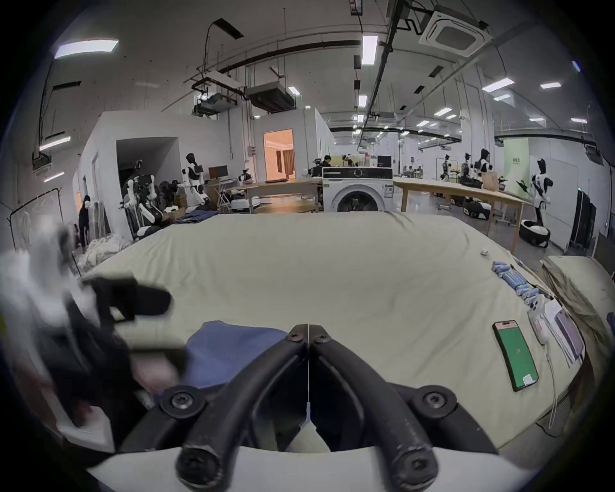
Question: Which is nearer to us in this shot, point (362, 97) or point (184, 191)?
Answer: Point (184, 191).

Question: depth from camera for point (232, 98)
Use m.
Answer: Approx. 4.29 m.

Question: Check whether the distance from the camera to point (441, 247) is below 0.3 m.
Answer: No.

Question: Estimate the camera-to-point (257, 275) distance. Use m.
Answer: Approx. 0.47 m.

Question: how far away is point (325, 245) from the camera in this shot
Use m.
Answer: Approx. 0.63 m.

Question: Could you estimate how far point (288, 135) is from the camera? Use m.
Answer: Approx. 5.78 m.

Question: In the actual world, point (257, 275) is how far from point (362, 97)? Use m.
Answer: Approx. 7.29 m.

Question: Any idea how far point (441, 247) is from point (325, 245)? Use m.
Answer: Approx. 0.43 m.

